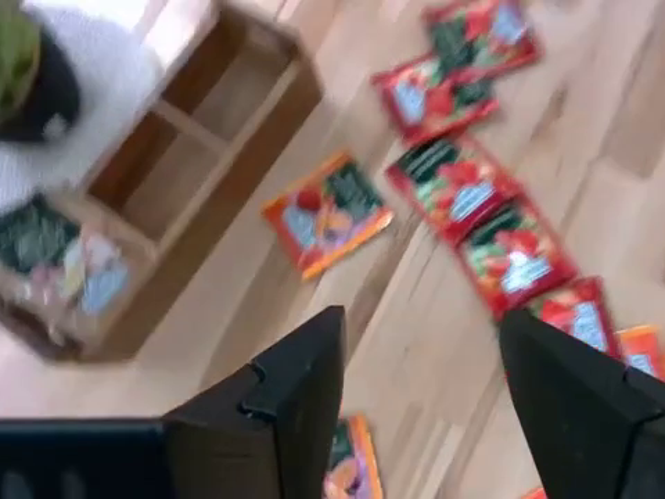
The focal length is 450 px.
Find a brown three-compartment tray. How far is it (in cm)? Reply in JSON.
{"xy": [171, 186], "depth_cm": 32.3}
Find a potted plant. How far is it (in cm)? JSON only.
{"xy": [10, 81], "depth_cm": 27.0}
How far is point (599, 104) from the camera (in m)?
0.323
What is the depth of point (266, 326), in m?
0.309
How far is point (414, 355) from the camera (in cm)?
29.9
